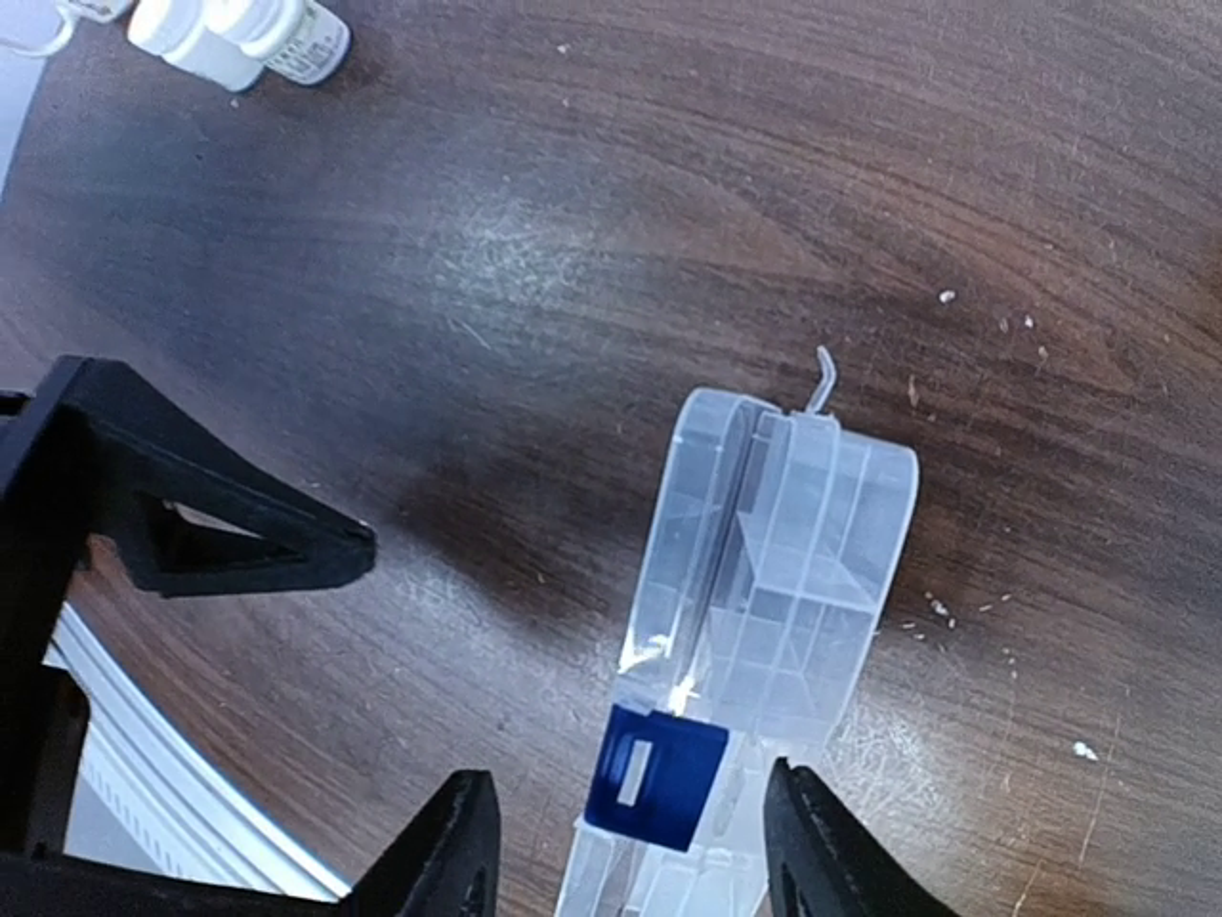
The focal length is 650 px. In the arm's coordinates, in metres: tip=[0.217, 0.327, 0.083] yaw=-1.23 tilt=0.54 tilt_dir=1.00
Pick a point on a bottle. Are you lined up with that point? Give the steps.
Bottle: pixel (302, 42)
Spot straight below the gripper: (641, 787)
Offset right in the picture ≈ -0.133 m
Offset up in the picture ≈ 0.202 m
Picture right, in the arm's axes = (cos(yaw), sin(yaw)) = (cos(-1.23), sin(-1.23)) = (0.334, -0.942)
Picture up, in the arm's axes = (-sin(yaw), cos(yaw)) = (0.942, 0.334)
Move = offset right · picture right + offset up · picture up = -0.133 · (0.334, -0.942) + 0.202 · (0.942, 0.334) = (0.146, 0.193) m
Goal = tip + move = (0.217, 0.327) + (0.146, 0.193) = (0.363, 0.520) m
Distance to move = √(0.146² + 0.193²) = 0.242 m
Lined up (within 0.02 m)? 0.242 ≥ 0.02, so no
